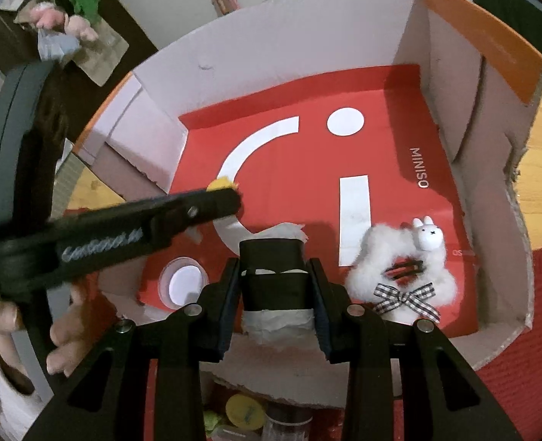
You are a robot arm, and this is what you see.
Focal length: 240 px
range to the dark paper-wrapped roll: 0.097 m
